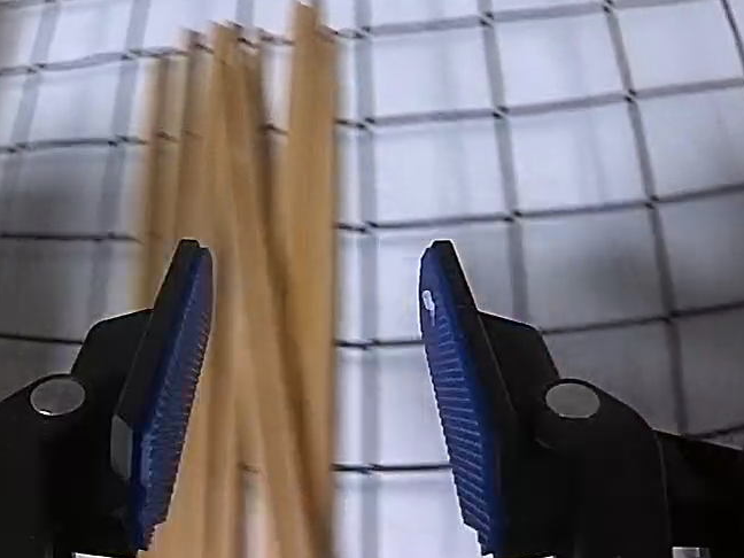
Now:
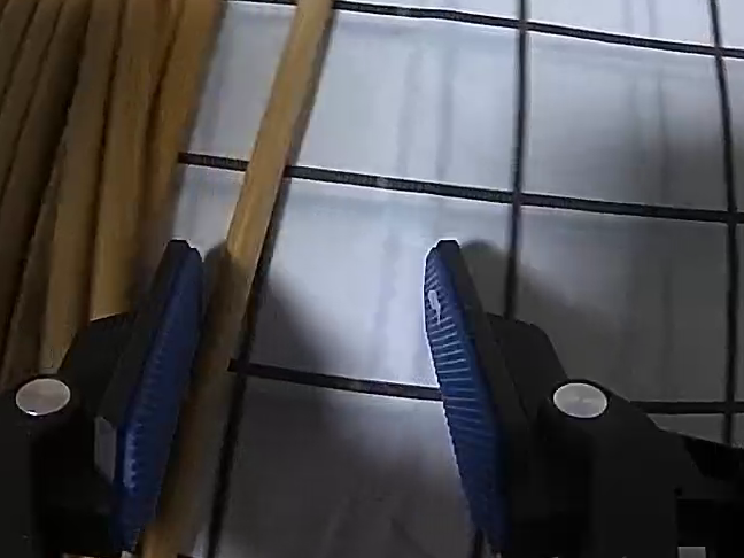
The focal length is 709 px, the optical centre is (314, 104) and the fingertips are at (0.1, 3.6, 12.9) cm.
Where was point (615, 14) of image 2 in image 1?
[575, 192]
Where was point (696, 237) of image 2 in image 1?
[647, 334]
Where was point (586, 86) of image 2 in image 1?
[560, 246]
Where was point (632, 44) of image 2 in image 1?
[588, 213]
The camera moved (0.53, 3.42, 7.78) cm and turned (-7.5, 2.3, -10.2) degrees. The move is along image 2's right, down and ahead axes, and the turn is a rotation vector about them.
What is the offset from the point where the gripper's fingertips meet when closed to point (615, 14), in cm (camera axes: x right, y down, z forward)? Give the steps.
In image 1: (575, 192)
Lens distortion: too large to triangulate
Depth by eye ≈ 14.8 cm
Right of the camera ≈ 6.8 cm
Down from the camera ≈ -2.0 cm
Offset = (right, down, depth) − fingertips = (6.8, -2.0, 14.8) − (0.1, 3.6, 12.9) = (6.7, -5.6, 1.9) cm
If I closed now, would that point be between the fingertips? no
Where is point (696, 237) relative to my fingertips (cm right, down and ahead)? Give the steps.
In image 1: (647, 334)
Lens distortion: significant, but it mostly cancels in the depth
Corrected for the turn = (647, 334) rotated by (7.5, -2.3, 10.2) degrees = (566, 282)
Disparity in x = 566 − 696 = -130 px
Pixels from centre = 566 − 314 = 252 px
Depth = (focal length × move right − pixels from centre × move ahead) ÷ disparity = (709 × 0.53 − 252 × 7.78) ÷ (-130) = (375.77 − 1960.56) ÷ (-130) = -1584.79 ÷ (-130) = 12.2 cm
Right of the camera ≈ 7.4 cm
Down from the camera ≈ 2.6 cm
Offset = (right, down, depth) − fingertips = (7.4, 2.6, 12.2) − (0.1, 3.6, 12.9) = (7.3, -1.0, -0.7) cm
If I closed now, would that point be between the fingertips? no
